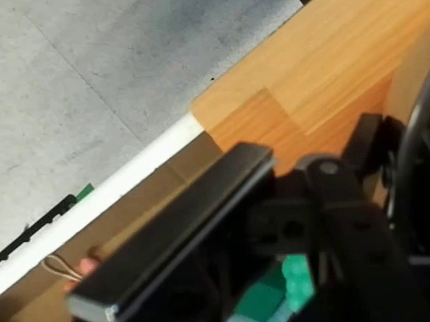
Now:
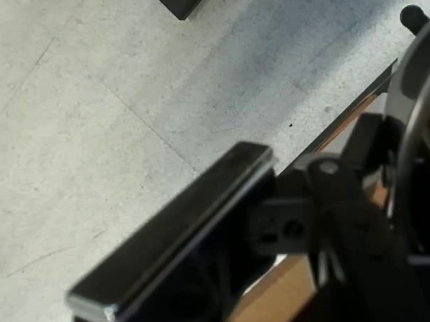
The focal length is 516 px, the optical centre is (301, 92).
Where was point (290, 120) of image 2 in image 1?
[212, 74]
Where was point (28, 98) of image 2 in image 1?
out of view
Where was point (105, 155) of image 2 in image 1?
[25, 90]
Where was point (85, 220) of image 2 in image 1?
[0, 152]
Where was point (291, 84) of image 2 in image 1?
[216, 38]
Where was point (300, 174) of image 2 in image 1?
on the gripper
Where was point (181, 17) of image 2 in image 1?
out of view
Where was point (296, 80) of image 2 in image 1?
[222, 36]
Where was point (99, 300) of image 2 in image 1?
on the gripper
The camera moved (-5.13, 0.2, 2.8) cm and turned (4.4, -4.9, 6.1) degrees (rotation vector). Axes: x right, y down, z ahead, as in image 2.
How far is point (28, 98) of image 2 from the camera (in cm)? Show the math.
Same point in image 1: out of view, so can't triangulate
Estimated depth ≈ 88.3 cm
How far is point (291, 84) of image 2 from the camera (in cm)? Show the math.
Same point in image 1: (216, 38)
Lens distortion: small
With the camera's turn undone = (216, 38) rotated by (-4.4, 4.9, -6.1) degrees = (258, 85)
Disparity in x = 258 − 291 = -33 px
Pixels from centre = 258 − 301 = -43 px
Depth = (focal length × move right − pixels from centre × move ahead) / disparity = (516 × (-5.13) − (-43) × 2.8) / (-33) = (-2647.08 − (-120.4)) / (-33) = -2526.68 / (-33) = 76.6 cm
